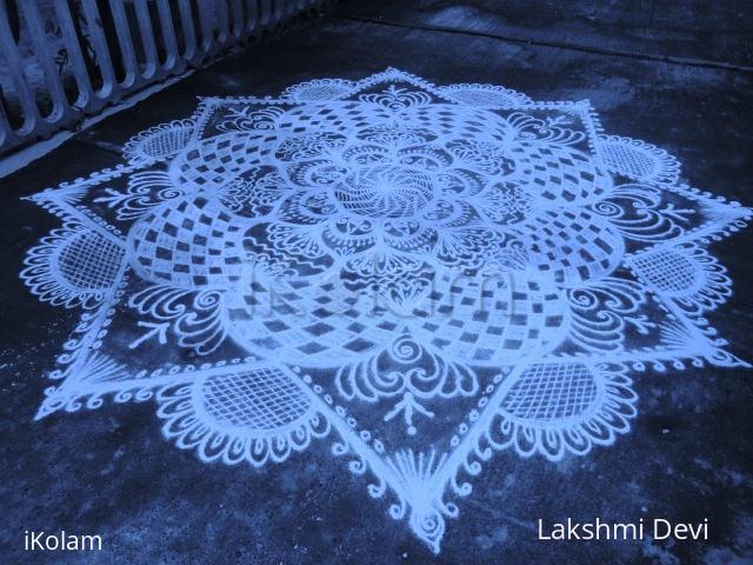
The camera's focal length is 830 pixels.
Input: For this image, determine the depth of the central circular medallion.
A) 3.4 meters
B) 6.3 meters
Output: A
Input: How long is the central circular medallion in actual size?
A) 0.4 meters
B) 0.7 meters
Output: A
Input: How far away from the viewer does the white rangoli pattern sit?
A) 1.6 meters
B) 2.9 meters
C) 0.4 meters
D) 0.8 meters
Output: B
